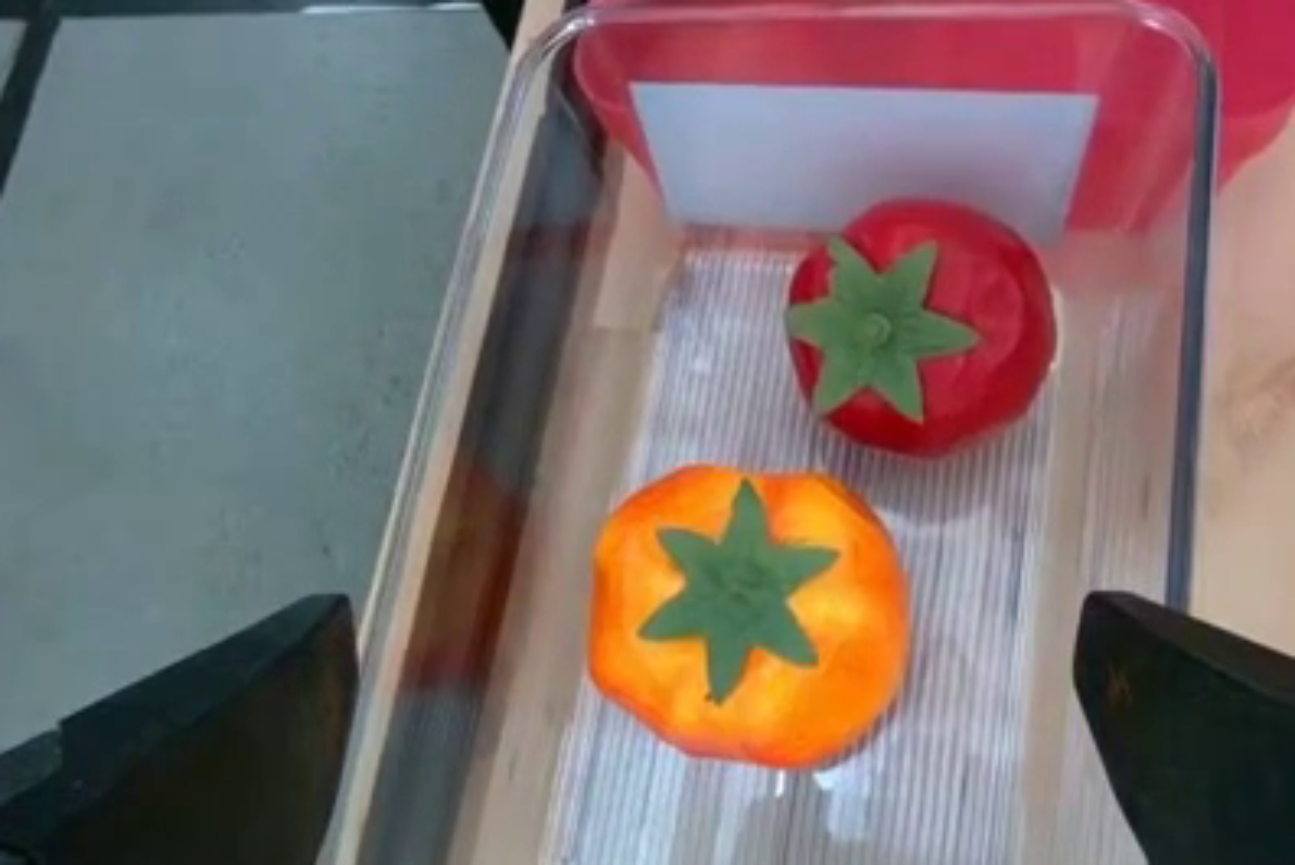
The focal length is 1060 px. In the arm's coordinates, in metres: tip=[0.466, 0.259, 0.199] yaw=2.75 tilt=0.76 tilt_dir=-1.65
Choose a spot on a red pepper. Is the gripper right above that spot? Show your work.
Red pepper: at (921, 328)
Going straight down, the gripper lands at: (861, 783)
Error right in the image ≈ 0.027 m
Error up in the image ≈ 0.098 m
Image right, in the arm's axes = (cos(yaw), sin(yaw)) = (cos(2.75), sin(2.75)) = (-0.924, 0.382)
Image up, in the arm's axes = (-sin(yaw), cos(yaw)) = (-0.382, -0.924)
Move = error right × image right + error up × image up = 0.027 × (-0.924, 0.382) + 0.098 × (-0.382, -0.924) = (-0.062, -0.080) m
Target = tip + move = (0.466, 0.259) + (-0.062, -0.080) = (0.404, 0.179) m
Length of the move = √((-0.062)² + (-0.080)²) = 0.101 m
Lined up (within 0.02 m)? 0.101 ≥ 0.02, so no
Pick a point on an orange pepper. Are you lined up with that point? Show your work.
Orange pepper: at (748, 615)
Going straight down, the gripper lands at: (861, 783)
Error right in the image ≈ -0.018 m
Error up in the image ≈ 0.033 m
Image right, in the arm's axes = (cos(yaw), sin(yaw)) = (cos(2.75), sin(2.75)) = (-0.924, 0.382)
Image up, in the arm's axes = (-sin(yaw), cos(yaw)) = (-0.382, -0.924)
Move = error right × image right + error up × image up = -0.018 × (-0.924, 0.382) + 0.033 × (-0.382, -0.924) = (0.004, -0.037) m
Target = tip + move = (0.466, 0.259) + (0.004, -0.037) = (0.470, 0.222) m
Length of the move = √(0.004² + (-0.037)²) = 0.037 m
Lined up (within 0.02 m)? 0.037 ≥ 0.02, so no
